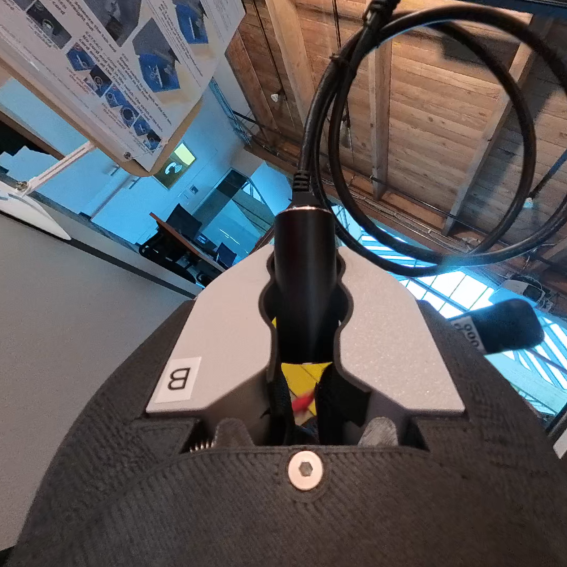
The estimated depth of the black cylinder-shaped switch near (305, 284) from the camera is 0.098 m.
The estimated depth of the grey table near (36, 336) from the camera is 0.226 m.
The estimated depth of the stand near (85, 18) from the camera is 0.390 m.
The estimated depth of the spot at (532, 329) from the camera is 0.233 m.
